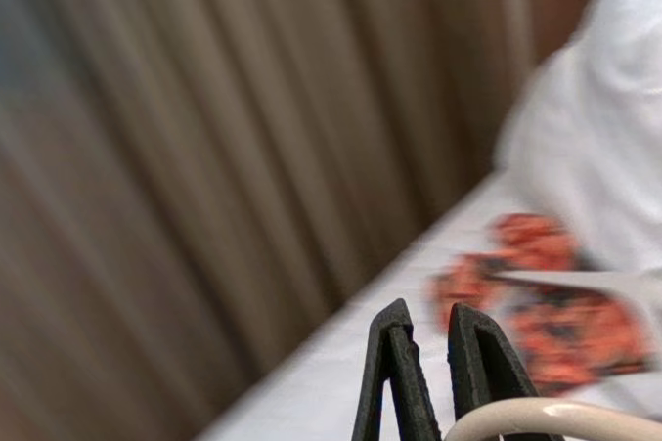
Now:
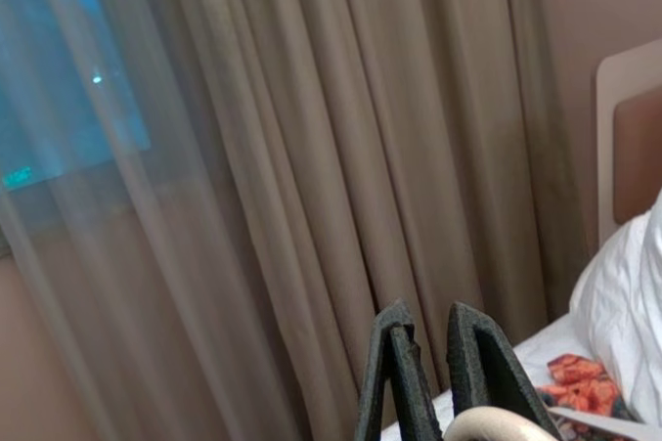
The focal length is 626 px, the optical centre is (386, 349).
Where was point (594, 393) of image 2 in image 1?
[551, 249]
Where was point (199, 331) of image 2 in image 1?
[100, 258]
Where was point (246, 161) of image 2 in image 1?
[109, 47]
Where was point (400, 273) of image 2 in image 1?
[311, 158]
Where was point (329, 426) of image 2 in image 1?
[260, 332]
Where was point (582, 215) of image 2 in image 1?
[494, 65]
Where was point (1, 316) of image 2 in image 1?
out of view
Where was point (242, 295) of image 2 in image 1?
[140, 210]
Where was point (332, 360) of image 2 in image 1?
[256, 265]
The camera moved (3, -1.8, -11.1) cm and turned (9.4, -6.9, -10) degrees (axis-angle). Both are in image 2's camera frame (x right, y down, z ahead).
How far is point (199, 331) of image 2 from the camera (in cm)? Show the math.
Same point in image 1: (100, 258)
Lens distortion: small
Corrected for the turn = (100, 258) rotated by (-9.4, 6.9, 10) degrees = (200, 324)
Parallax in y = 324 - 331 = -7 px, too small to triangulate
Depth ~ 164.1 cm
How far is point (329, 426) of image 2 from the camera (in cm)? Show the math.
Same point in image 1: (260, 332)
Lens distortion: small
Corrected for the turn = (260, 332) rotated by (-9.4, 6.9, 10) degrees = (332, 419)
Parallax in y = 419 - 426 = -7 px, too small to triangulate
Depth ~ 182.4 cm
